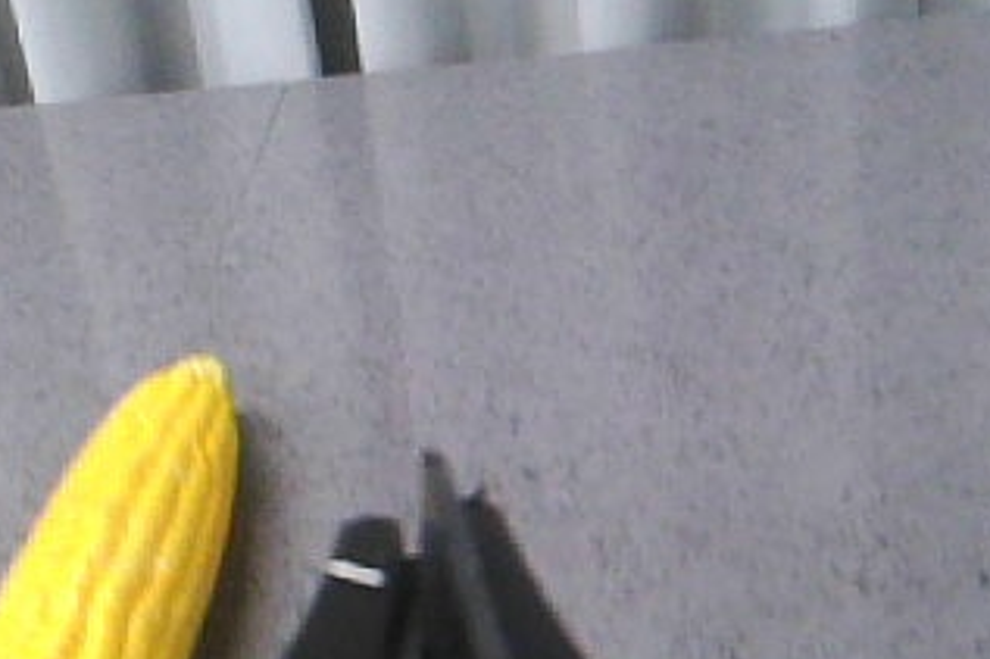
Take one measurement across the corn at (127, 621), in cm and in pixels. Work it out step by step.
Physical size ≈ 4.8 cm
Edge pixels: (6, 578), (197, 647)
Size in the image = sqrt((197 - 6)^2 + (647 - 578)^2) = 203 px
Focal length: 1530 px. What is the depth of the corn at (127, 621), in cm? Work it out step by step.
Depth = focal length * physical size / size in the image = 1530 * 4.8 / 203 = 36.2 cm
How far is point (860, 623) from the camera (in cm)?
37.8
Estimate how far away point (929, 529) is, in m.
0.407
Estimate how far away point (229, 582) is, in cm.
42.5
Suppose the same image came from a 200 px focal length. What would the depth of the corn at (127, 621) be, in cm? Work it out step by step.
Depth = focal length * physical size / size in the image = 200 * 4.8 / 203 = 4.7 cm
